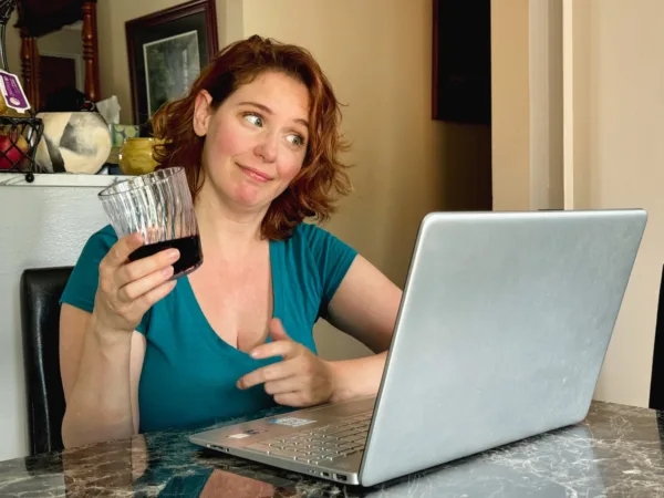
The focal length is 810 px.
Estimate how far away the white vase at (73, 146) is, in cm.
164.6
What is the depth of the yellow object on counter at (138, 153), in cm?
177.7
